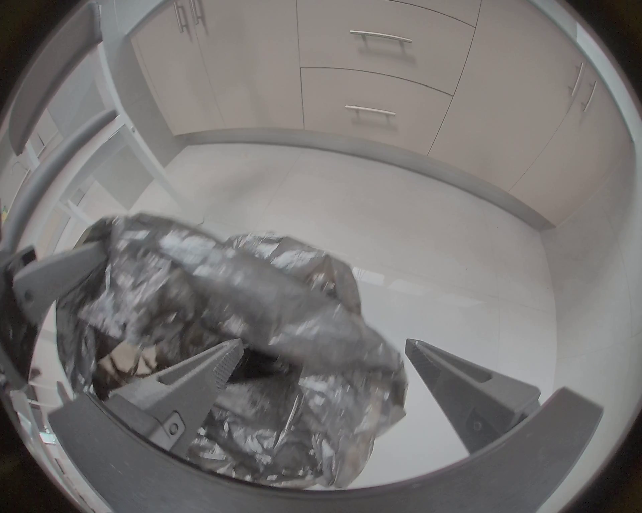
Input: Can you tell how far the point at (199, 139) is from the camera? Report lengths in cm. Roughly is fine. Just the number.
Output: 72
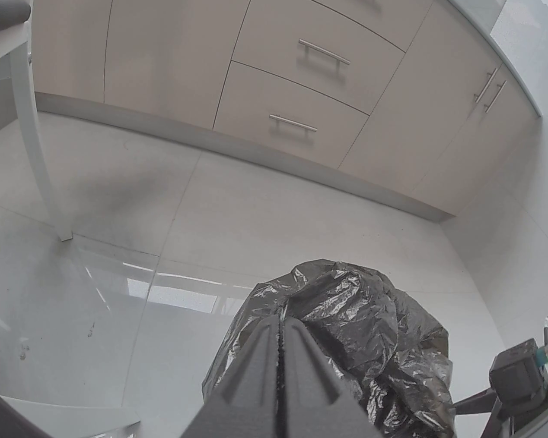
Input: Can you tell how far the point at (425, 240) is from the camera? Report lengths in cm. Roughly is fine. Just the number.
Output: 92
